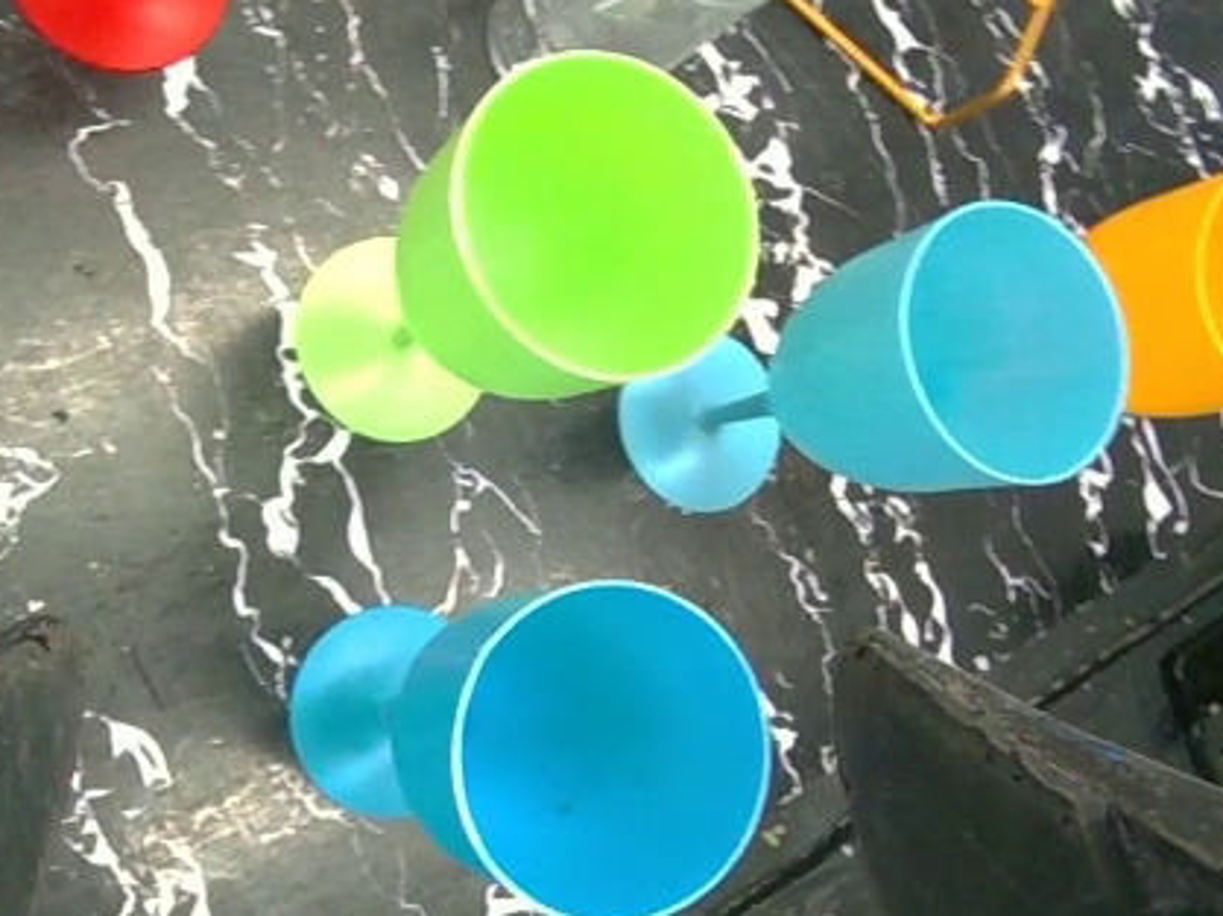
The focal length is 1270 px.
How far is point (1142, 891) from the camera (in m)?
0.08
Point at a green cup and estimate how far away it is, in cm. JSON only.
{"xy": [574, 250], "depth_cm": 36.6}
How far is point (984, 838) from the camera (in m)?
0.11
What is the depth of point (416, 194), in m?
0.32
